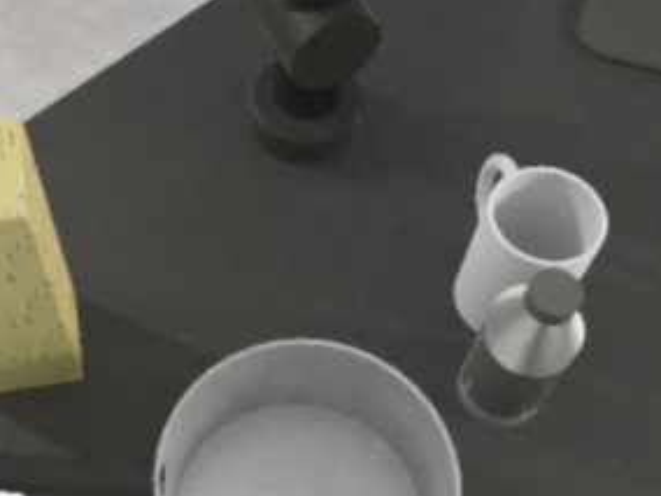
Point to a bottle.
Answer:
(522, 348)

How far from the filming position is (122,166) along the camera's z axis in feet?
2.505

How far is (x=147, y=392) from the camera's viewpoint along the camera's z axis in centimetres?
67.1

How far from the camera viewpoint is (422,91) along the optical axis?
822 millimetres

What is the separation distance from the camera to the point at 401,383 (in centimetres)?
59.1

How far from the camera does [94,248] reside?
2.378 feet

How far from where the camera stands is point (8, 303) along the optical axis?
0.561 meters

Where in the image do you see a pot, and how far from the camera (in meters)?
[264, 492], 0.639 meters

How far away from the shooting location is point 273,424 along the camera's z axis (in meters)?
0.663

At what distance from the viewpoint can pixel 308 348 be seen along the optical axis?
60.0 cm

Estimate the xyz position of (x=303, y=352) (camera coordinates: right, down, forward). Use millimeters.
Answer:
(-17, 64, 606)

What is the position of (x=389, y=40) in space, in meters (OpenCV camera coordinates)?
(0.048, -0.172, 0.848)
